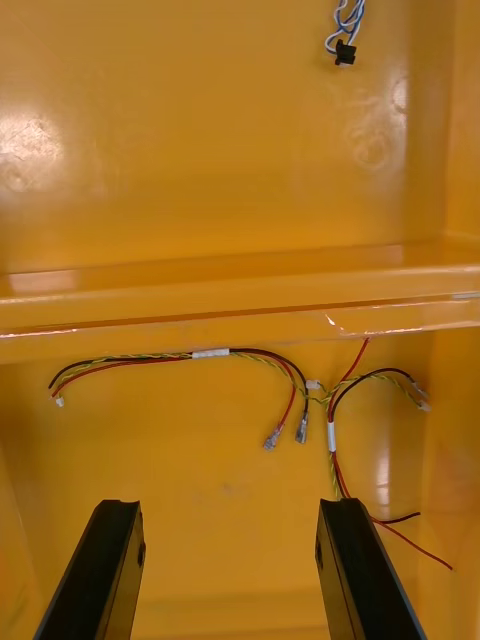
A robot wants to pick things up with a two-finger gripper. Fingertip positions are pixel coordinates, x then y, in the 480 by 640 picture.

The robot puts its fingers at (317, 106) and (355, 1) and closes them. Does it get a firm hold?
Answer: Yes

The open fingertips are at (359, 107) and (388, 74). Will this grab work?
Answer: No

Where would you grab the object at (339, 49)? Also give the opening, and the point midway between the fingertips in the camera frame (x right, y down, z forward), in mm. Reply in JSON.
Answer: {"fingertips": [[320, 81], [360, 37]], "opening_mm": 30, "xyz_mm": [60, -143, 214]}

